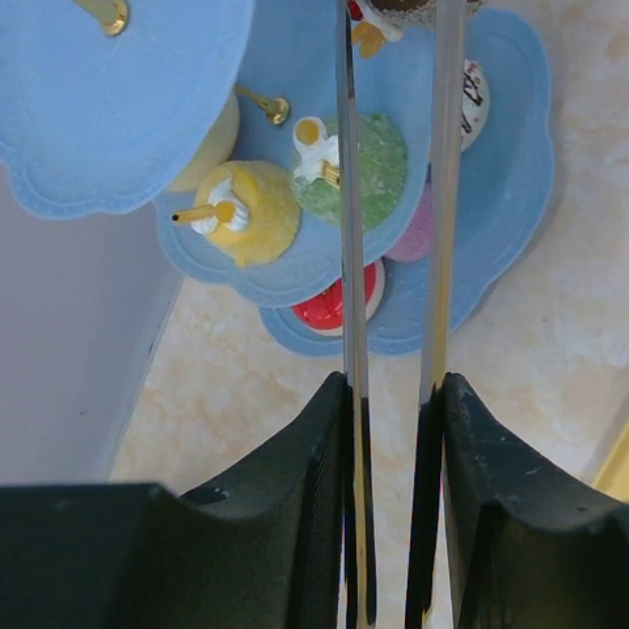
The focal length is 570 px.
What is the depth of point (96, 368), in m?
0.500
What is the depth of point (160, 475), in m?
0.458
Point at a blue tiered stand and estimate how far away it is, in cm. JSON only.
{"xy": [95, 118], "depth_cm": 21.3}
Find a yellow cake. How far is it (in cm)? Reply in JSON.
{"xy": [250, 211], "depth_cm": 28.0}
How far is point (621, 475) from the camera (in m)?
0.299
